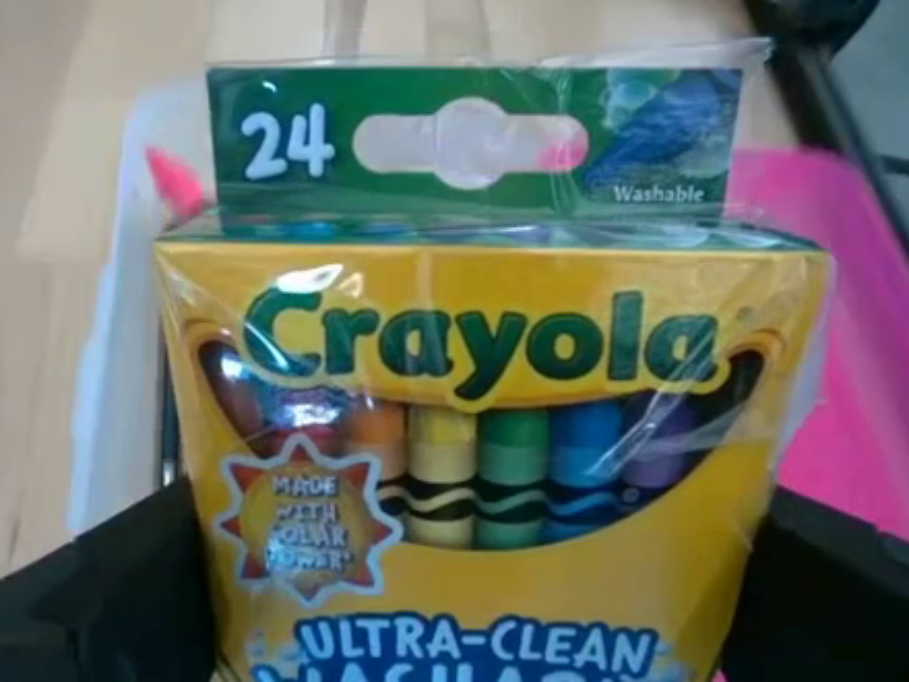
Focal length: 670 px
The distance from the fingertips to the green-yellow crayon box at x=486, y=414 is 0.04 meters.
